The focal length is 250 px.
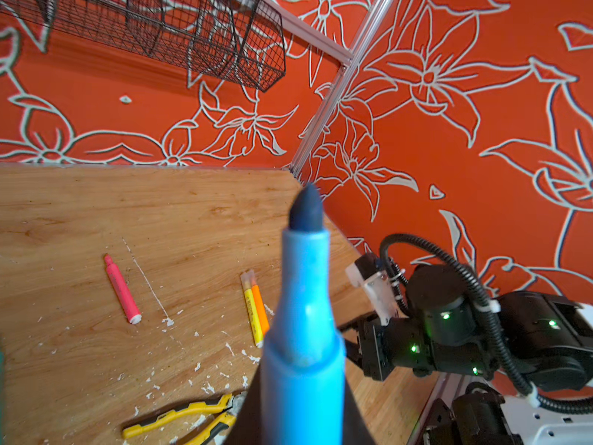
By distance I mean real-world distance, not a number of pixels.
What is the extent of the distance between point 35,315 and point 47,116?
1.118 feet

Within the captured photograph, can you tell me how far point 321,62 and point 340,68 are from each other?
3.53 inches

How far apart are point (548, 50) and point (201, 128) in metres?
0.779

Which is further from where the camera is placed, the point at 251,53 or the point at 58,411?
the point at 251,53

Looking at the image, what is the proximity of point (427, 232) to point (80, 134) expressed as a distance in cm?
85.3

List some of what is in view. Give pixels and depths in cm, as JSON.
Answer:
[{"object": "blue pen", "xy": [303, 308], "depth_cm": 5.4}]

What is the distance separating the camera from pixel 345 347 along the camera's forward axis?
357 millimetres

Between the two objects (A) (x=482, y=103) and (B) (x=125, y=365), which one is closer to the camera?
(B) (x=125, y=365)

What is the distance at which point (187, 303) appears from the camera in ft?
1.378

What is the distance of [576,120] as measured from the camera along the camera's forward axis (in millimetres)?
489

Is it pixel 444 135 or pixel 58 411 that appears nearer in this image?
pixel 58 411

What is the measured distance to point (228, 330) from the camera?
42.2 centimetres

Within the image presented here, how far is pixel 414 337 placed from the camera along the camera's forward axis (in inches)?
12.41

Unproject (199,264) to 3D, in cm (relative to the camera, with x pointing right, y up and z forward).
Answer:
(-18.7, -7.4, 48.0)

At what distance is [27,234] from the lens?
1.222 feet

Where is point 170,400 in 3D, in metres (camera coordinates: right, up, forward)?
(-0.162, -0.213, 0.326)

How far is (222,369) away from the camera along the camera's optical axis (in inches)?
14.89

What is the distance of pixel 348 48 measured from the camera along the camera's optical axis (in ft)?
2.441
